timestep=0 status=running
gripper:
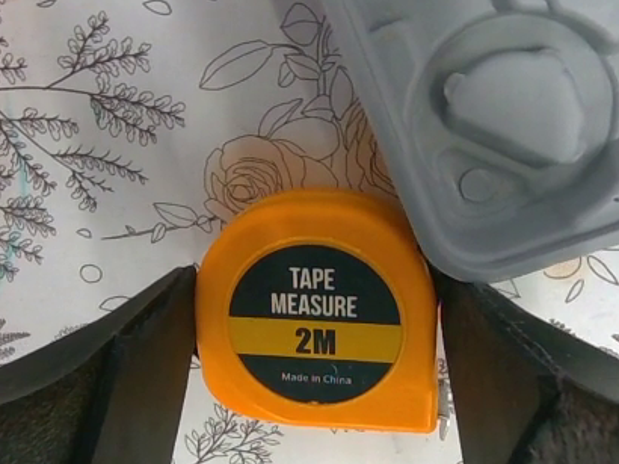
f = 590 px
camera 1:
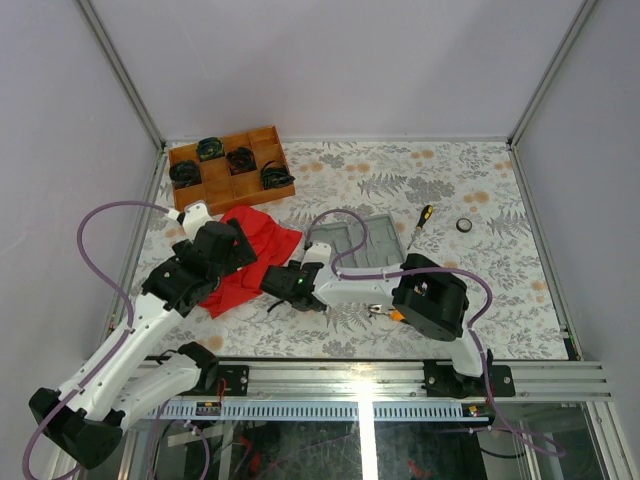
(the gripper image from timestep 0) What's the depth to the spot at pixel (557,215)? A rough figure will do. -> about 13 cm
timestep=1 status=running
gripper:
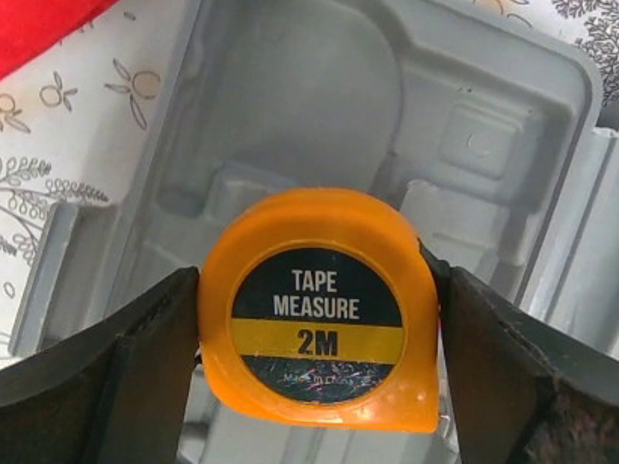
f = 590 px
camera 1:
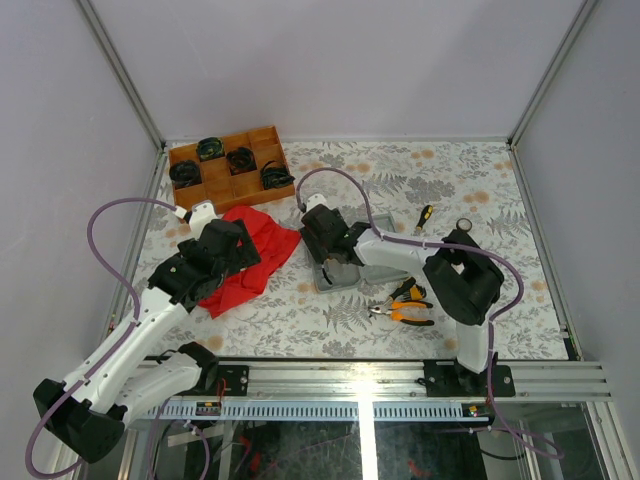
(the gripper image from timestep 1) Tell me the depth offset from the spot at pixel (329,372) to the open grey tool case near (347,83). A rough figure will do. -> about 5 cm
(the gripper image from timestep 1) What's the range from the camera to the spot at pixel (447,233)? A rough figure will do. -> about 19 cm
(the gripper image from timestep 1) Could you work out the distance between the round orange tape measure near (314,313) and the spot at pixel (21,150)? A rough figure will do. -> about 10 cm
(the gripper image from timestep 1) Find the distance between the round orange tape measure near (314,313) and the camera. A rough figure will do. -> about 13 cm
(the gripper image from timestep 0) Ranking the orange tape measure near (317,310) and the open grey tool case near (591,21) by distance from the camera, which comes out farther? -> the orange tape measure
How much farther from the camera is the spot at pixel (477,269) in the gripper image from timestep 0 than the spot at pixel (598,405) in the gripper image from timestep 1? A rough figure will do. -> 6 cm
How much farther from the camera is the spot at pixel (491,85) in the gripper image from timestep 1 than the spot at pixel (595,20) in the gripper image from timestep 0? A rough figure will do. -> 7 cm
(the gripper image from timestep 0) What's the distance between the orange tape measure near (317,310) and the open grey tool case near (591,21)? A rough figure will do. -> about 8 cm
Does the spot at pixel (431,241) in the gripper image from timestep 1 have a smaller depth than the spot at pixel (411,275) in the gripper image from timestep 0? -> no
